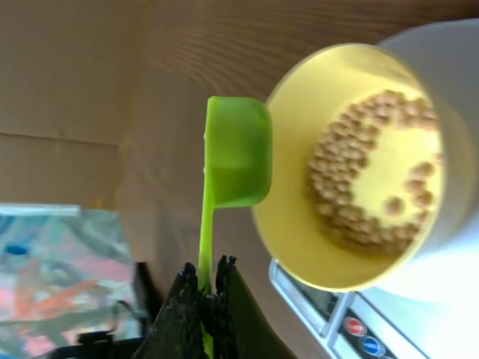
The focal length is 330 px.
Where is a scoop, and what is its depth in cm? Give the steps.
Pixel: (238, 150)
Opposite edges: (204, 194), (263, 197)
Size in pixels = √((263 - 204)² + (197 - 194)²) = 59 px
Real size ≈ 2.1 cm
Depth = focal length × real size / size in pixels = 330 × 2.1 / 59 = 11.7 cm
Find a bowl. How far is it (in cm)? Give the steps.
Pixel: (351, 71)
Opposite edges: (271, 252), (433, 90)
Size in pixels = √((433 - 271)² + (252 - 90)²) = 229 px
Real size ≈ 11.3 cm
Depth = focal length × real size / size in pixels = 330 × 11.3 / 229 = 16.3 cm
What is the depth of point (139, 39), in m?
0.829
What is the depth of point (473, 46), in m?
0.142
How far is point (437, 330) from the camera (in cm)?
16.2
